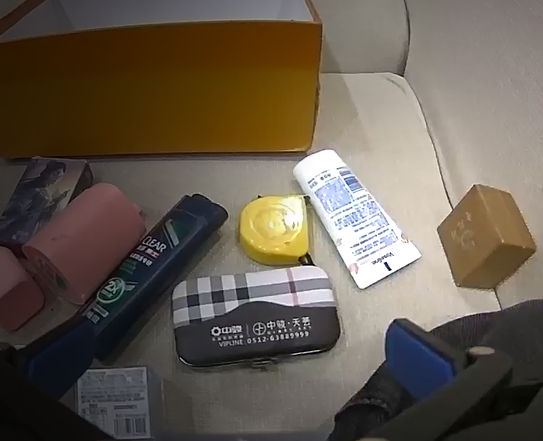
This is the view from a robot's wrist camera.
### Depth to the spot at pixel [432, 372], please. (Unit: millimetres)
105

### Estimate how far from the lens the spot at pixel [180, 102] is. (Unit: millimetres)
385

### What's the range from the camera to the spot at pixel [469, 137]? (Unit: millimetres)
433

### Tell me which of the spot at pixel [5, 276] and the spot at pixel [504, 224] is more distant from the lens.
spot at pixel [504, 224]

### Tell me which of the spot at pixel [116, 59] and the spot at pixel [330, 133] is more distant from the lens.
spot at pixel [330, 133]

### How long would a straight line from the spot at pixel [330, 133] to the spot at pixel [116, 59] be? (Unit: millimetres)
232

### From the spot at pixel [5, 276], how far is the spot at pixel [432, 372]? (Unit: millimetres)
301

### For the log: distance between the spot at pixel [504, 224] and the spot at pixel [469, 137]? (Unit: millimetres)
128

